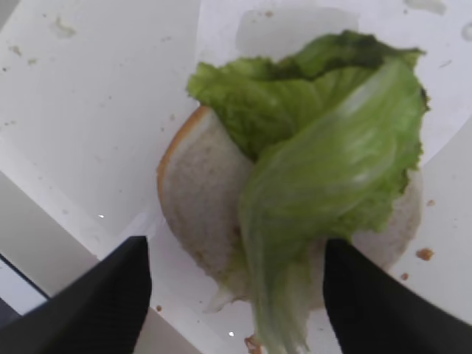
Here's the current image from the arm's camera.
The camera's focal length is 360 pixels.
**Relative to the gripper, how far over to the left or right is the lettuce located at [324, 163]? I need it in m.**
right: 0.022

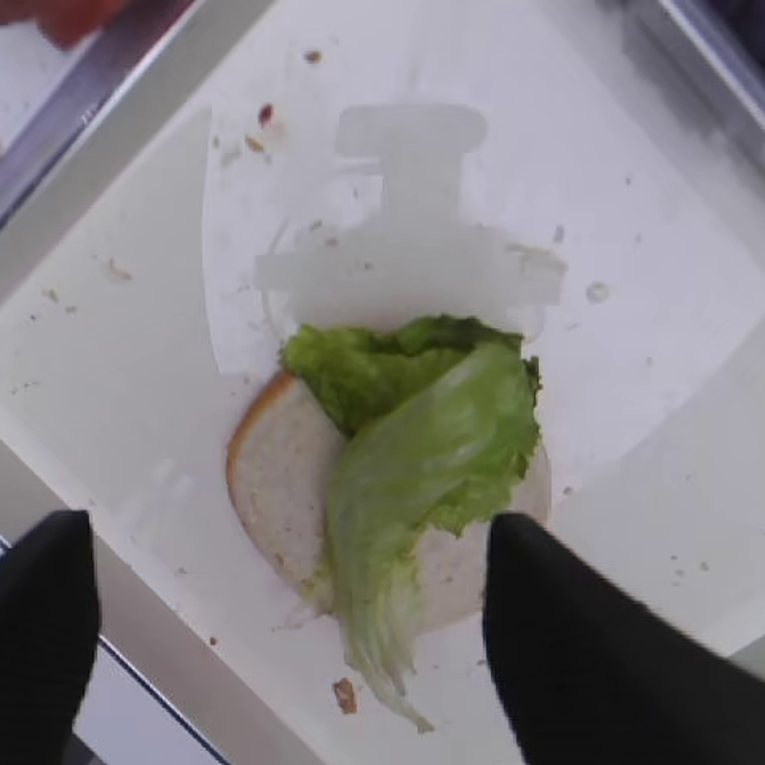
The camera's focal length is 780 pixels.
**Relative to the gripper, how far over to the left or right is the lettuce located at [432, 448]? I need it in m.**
right: 0.035

